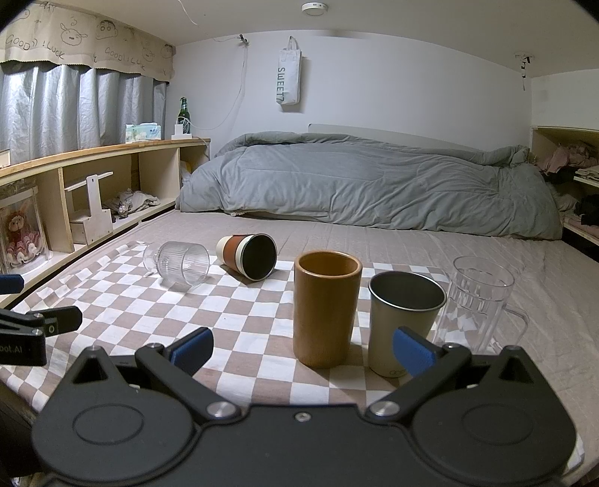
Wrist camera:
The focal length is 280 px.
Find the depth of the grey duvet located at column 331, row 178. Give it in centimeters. Looking through the camera, the grey duvet located at column 331, row 178 is about 111.7 centimeters away.
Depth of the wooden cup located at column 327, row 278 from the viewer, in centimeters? Seen from the camera, the wooden cup located at column 327, row 278 lies at a depth of 25.7 centimeters.
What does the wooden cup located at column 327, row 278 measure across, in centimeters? For the wooden cup located at column 327, row 278, the width is 6.4 centimeters.
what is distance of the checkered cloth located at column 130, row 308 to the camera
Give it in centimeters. The distance from the camera to the checkered cloth located at column 130, row 308 is 37.6 centimeters.
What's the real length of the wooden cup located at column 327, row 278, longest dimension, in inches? Judging from the image, the wooden cup located at column 327, row 278 is about 5.3 inches long.
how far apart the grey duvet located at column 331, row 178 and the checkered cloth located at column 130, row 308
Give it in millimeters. The checkered cloth located at column 130, row 308 lies at a distance from the grey duvet located at column 331, row 178 of about 933 millimeters.
